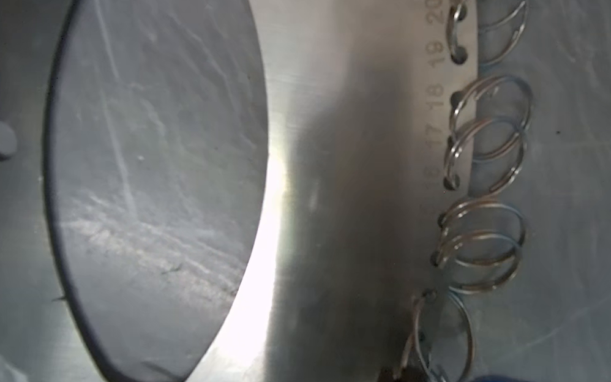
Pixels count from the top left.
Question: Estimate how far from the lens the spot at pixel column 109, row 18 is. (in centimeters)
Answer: Around 10.6 cm.

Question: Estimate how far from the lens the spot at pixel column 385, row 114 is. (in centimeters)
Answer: Around 10.2 cm.

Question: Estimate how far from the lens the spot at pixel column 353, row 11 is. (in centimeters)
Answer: Around 9.9 cm.

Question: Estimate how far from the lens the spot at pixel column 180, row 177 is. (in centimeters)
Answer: Around 11.2 cm.

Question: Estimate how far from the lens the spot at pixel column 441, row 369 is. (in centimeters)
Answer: Around 11.6 cm.

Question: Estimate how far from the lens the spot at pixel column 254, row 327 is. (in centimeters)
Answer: Around 11.8 cm.

